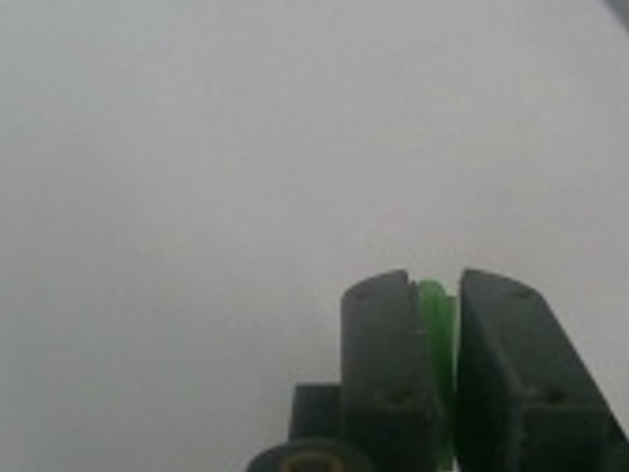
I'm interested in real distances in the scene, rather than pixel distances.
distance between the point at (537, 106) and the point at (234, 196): 3 in
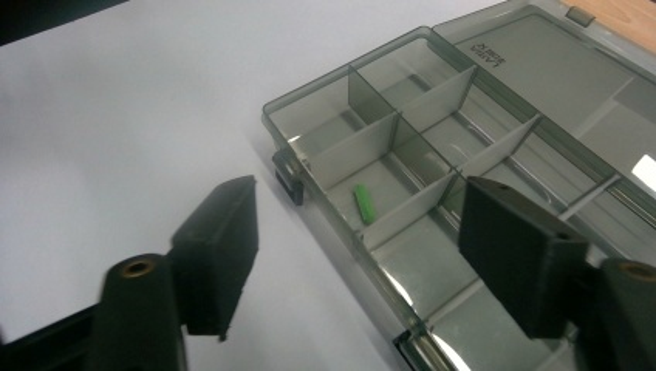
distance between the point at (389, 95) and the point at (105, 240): 8 in
